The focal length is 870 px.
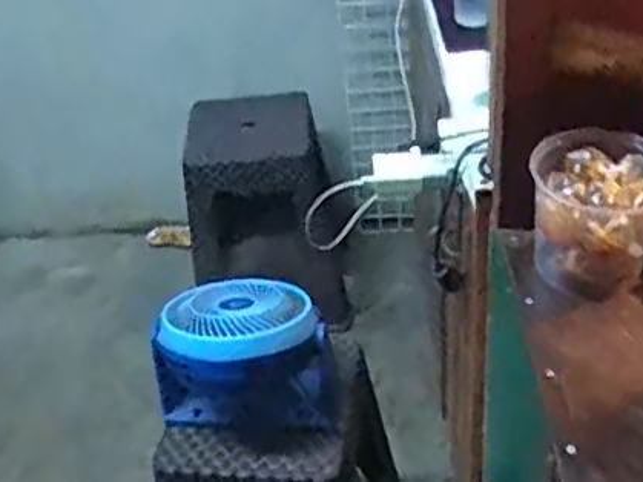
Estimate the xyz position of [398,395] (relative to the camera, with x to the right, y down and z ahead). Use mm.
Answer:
(183, 368, 2080)

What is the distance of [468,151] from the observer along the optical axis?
105.3 centimetres

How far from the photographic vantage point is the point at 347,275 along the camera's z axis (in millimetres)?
2113

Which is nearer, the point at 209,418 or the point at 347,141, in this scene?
the point at 209,418

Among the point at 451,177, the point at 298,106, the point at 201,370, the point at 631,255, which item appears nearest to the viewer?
the point at 631,255

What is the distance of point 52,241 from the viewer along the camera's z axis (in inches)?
99.81

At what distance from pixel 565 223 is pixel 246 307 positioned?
553 millimetres

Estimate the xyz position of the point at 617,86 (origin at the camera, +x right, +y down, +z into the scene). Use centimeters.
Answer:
(25.1, -13.0, 73.4)

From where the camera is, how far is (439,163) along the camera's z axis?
110.7cm

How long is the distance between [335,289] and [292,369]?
36.62 inches

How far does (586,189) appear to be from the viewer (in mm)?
722

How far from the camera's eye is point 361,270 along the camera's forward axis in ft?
6.784

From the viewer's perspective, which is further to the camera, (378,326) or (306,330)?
(378,326)

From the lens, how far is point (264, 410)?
1.230 meters

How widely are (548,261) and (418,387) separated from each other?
52.88 inches

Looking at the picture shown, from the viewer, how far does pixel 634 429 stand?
0.636 m

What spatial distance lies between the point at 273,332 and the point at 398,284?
1.026m

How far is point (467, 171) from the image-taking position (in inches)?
41.66

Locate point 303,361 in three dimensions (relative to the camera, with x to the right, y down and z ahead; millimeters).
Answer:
(-25, 163, 1182)

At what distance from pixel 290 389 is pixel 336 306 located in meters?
0.902

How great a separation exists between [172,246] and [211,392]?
1.253 metres

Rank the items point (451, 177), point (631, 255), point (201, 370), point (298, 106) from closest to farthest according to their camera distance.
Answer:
point (631, 255), point (451, 177), point (201, 370), point (298, 106)

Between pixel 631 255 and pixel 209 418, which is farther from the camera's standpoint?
pixel 209 418
